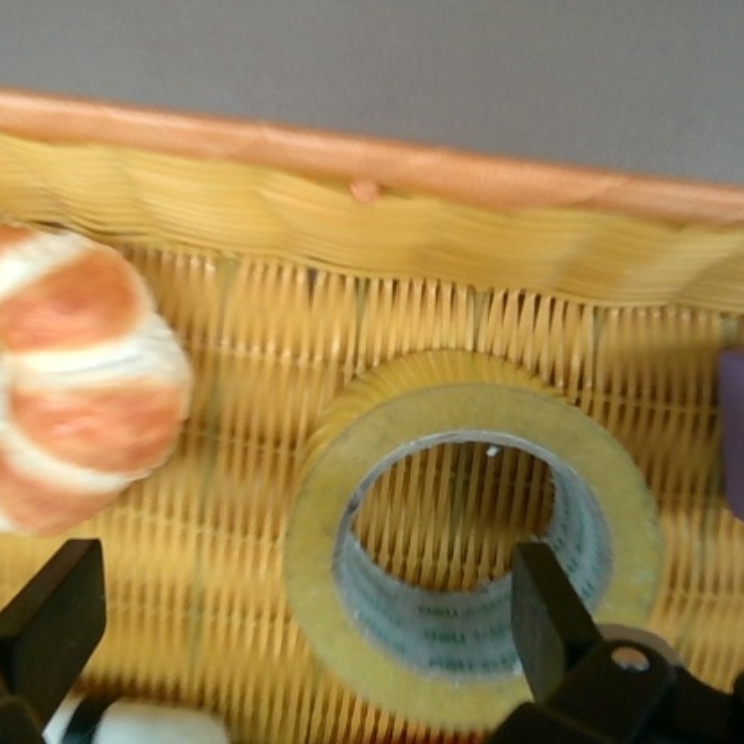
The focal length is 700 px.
Q1. sideways and vertical correction to aim the gripper at the tape at x=427, y=655?
(1) 3.5cm to the right / 5.0cm up
(2) 3.5cm to the right / 5.0cm down
(3) 3.5cm to the left / 5.0cm down
(4) 3.5cm to the left / 5.0cm up
A1. 2

Q2. Give the distance from the end effector fingertips to the basket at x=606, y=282.
(1) 13.7cm
(2) 8.3cm
(3) 5.0cm
A2. 1

Q3. How far in the gripper's pointing direction does the tape at x=427, y=655 lie beyond the fingertips?
(1) 47.6cm
(2) 23.0cm
(3) 5.4cm
(4) 11.1cm
A3. 3

